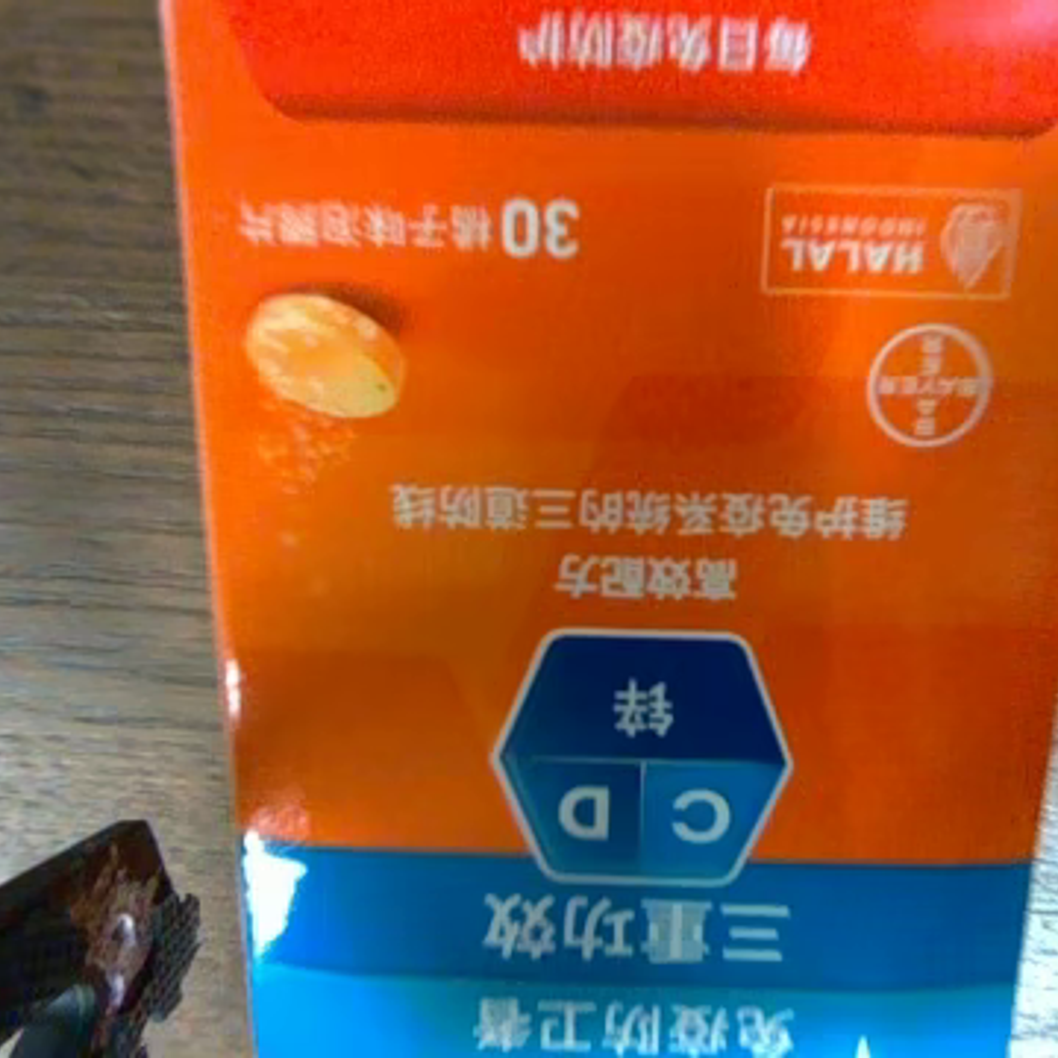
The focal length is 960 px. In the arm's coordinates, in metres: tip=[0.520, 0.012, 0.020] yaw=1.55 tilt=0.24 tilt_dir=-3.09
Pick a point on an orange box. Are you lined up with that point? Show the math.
Orange box: at (650, 268)
Going straight down, the gripper lands at: (624, 875)
Offset right in the picture ≈ 0.003 m
Offset up in the picture ≈ 0.058 m
Picture right, in the arm's axes = (cos(yaw), sin(yaw)) = (cos(1.55), sin(1.55)) = (0.021, 1.000)
Picture up, in the arm's axes = (-sin(yaw), cos(yaw)) = (-1.000, 0.021)
Move = offset right × picture right + offset up × picture up = 0.003 × (0.021, 1.000) + 0.058 × (-1.000, 0.021) = (-0.058, 0.004) m
Goal = tip + move = (0.520, 0.012) + (-0.058, 0.004) = (0.462, 0.016) m
Distance to move = √((-0.058)² + 0.004²) = 0.058 m
Lined up (within 0.02 m)? 0.058 ≥ 0.02, so no
